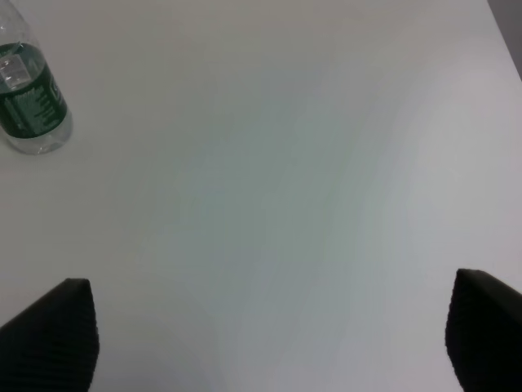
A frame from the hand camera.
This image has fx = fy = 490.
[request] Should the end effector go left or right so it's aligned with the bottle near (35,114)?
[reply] For the bottle near (35,114), it's left.
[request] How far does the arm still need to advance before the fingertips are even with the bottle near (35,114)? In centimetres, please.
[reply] About 25.2 centimetres along the axis.
